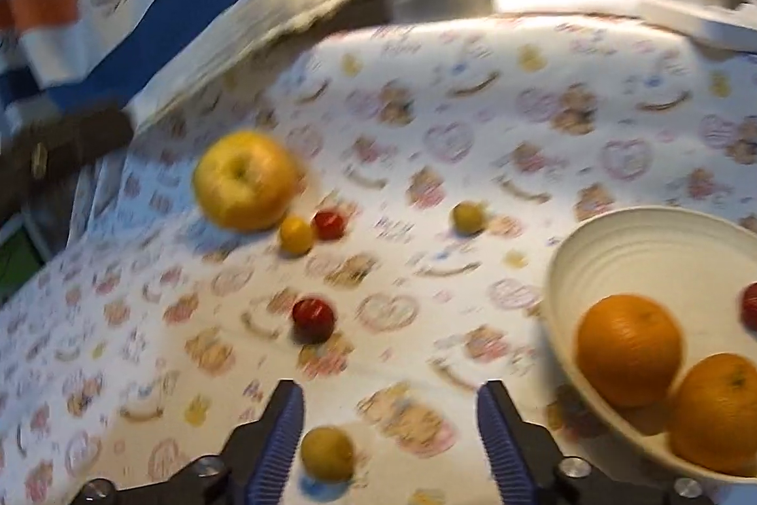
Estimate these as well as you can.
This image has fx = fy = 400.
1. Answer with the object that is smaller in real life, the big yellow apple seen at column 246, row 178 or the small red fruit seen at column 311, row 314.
the small red fruit
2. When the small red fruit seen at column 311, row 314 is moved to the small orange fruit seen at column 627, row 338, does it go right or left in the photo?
right
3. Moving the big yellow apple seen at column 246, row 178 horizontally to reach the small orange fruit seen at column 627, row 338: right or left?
right
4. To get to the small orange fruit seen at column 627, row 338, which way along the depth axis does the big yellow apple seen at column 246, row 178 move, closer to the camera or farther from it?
closer
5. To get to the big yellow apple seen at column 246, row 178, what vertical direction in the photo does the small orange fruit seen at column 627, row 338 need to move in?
up
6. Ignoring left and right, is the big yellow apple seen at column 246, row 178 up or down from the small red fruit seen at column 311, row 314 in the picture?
up
